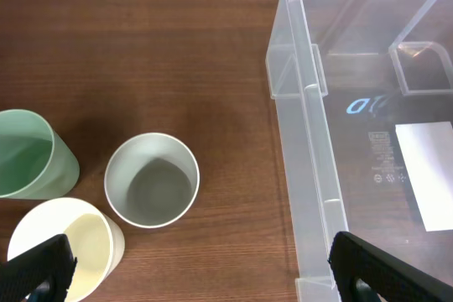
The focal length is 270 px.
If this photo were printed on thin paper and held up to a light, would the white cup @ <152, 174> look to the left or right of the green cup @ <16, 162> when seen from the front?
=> right
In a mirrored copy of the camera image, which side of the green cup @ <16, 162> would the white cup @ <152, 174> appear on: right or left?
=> left
